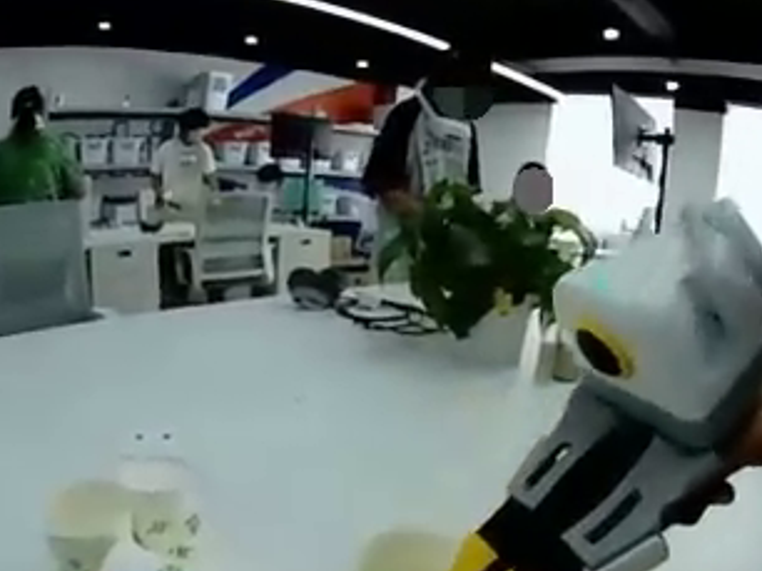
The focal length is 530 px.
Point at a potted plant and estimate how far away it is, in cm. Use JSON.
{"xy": [486, 263], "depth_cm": 79.2}
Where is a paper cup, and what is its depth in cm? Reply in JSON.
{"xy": [88, 517], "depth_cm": 26.9}
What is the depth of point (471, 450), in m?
0.604
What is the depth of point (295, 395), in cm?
70.5
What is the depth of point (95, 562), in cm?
25.6
